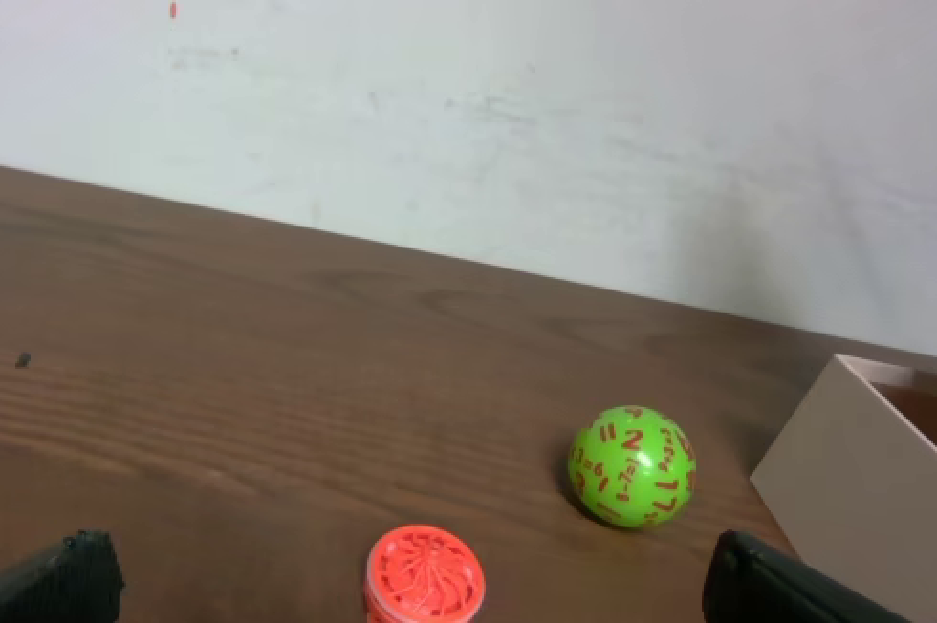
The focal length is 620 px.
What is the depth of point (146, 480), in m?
0.306
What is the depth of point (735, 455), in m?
0.432
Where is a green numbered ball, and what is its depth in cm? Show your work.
Position in the image: (633, 455)
Edge pixels: (568, 467), (695, 467)
Size in pixels = 695 − 568 = 127 px
Real size ≈ 6.4 cm
Depth = focal length × real size / size in pixels = 620 × 6.4 / 127 = 31.2 cm
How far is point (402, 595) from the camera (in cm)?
25.7
